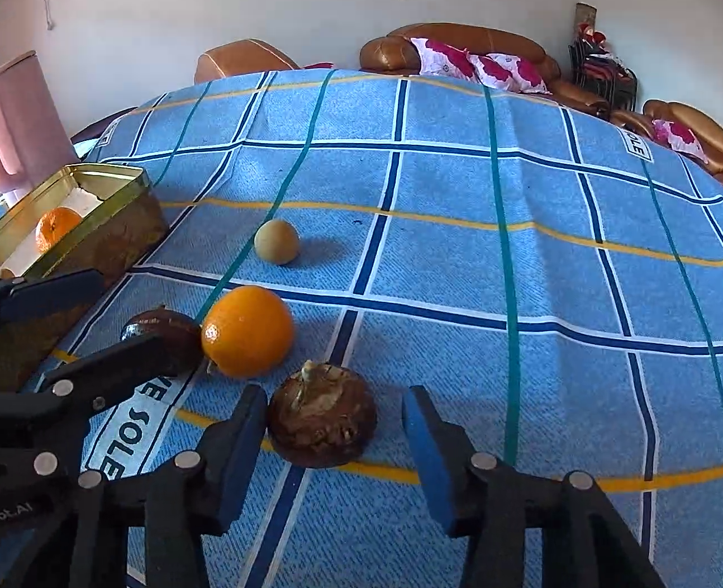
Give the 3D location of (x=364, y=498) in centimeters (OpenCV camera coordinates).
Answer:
(0.2, 7.2, 10.6)

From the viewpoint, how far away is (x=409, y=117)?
0.259 metres

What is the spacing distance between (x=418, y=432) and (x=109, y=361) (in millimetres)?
101

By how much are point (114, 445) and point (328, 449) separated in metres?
0.103

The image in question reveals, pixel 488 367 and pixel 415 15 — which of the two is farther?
pixel 415 15

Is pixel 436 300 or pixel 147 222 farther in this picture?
pixel 147 222

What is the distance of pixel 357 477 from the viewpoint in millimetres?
111

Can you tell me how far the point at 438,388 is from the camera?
0.136 metres

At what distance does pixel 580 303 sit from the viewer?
16.3 centimetres

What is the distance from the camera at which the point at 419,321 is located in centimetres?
16.0

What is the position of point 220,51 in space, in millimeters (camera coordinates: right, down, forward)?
(-550, -1006, 1061)

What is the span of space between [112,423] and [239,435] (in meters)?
0.092

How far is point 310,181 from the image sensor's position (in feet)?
0.811

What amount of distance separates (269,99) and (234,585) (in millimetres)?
372

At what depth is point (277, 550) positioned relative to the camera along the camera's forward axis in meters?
0.091

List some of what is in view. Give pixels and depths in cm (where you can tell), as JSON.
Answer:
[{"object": "pale yellow round fruit", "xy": [277, 241], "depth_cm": 18.4}, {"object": "tangerine", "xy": [56, 227], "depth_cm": 18.1}, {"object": "brown stemmed fruit", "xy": [322, 421], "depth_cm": 10.0}, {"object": "dark brown fruit", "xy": [161, 332]}, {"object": "gold tin", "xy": [117, 234], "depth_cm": 18.2}, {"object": "pink chair", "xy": [16, 117]}]

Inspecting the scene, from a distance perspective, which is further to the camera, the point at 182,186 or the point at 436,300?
the point at 182,186

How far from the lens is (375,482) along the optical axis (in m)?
0.110
